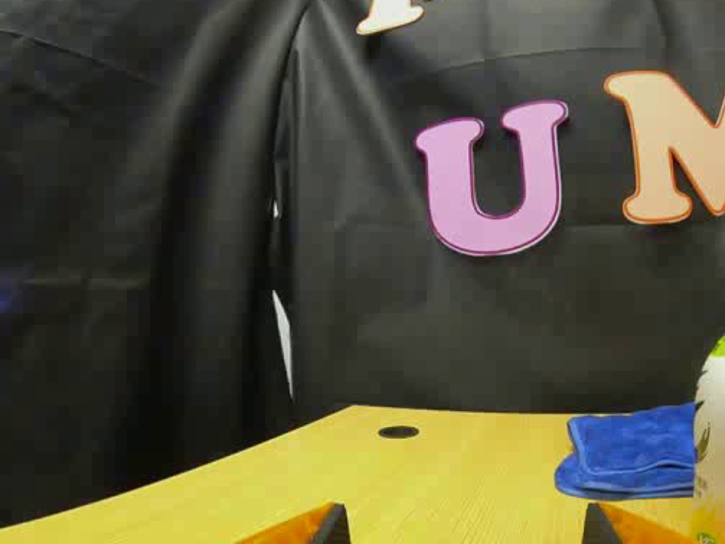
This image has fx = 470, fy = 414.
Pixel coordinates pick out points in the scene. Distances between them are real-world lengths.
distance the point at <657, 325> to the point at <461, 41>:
78.2 cm.
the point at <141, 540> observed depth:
27.6 cm.
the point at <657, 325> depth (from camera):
64.3 cm.
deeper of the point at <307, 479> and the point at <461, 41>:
The point at <461, 41>.
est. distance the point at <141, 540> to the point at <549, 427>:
50.5 cm.
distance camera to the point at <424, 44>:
94.4 cm.
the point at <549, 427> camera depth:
53.9 cm.
